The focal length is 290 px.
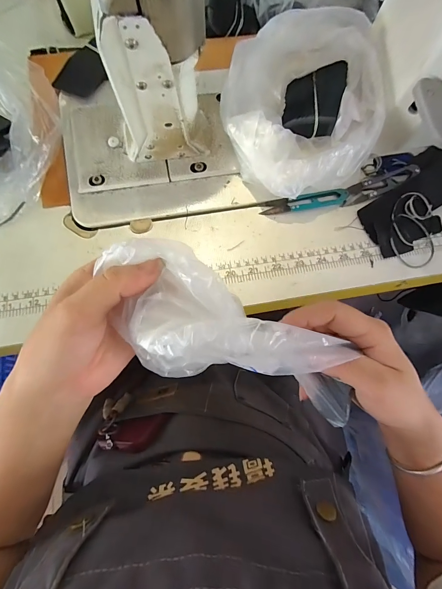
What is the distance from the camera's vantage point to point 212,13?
37.1 centimetres

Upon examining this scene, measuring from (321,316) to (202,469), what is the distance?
199 mm

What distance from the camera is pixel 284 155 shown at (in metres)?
0.304

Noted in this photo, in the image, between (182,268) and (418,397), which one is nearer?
(182,268)

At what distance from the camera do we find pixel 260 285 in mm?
316

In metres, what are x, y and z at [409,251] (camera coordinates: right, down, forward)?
(0.213, -0.048, 0.323)

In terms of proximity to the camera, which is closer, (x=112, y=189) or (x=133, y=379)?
(x=112, y=189)

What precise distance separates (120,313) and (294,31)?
344 mm

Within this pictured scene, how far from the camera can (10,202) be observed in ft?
1.088

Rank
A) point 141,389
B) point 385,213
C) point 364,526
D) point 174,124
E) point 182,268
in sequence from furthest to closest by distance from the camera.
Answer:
1. point 141,389
2. point 385,213
3. point 174,124
4. point 364,526
5. point 182,268

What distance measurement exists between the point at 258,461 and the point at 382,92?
40.1 cm

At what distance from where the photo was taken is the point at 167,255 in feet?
0.571

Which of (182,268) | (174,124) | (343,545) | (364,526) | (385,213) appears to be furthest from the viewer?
(385,213)

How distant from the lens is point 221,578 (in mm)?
160

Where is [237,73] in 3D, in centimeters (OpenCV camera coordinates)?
(1.7, -22.5, 30.4)

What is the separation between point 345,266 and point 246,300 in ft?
0.386

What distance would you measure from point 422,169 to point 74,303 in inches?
15.71

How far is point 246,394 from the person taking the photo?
40.1cm

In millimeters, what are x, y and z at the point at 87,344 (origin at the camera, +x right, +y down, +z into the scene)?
(-77, 29, 174)

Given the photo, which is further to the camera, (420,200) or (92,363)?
(420,200)

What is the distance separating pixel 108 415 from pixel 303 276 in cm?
29.3

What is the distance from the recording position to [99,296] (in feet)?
0.553

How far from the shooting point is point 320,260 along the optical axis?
12.70 inches
